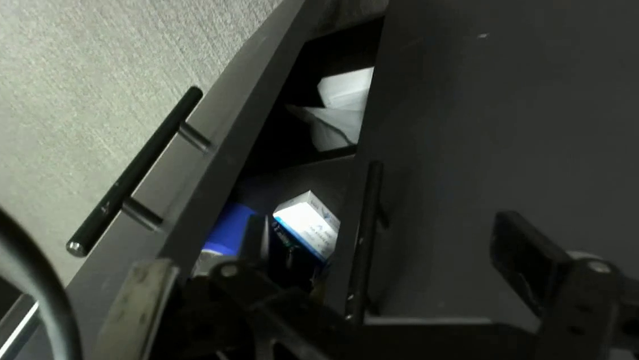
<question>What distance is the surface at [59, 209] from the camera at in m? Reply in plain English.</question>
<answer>Maybe 1.61 meters.</answer>
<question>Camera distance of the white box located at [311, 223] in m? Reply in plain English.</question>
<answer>0.52 meters, roughly.</answer>
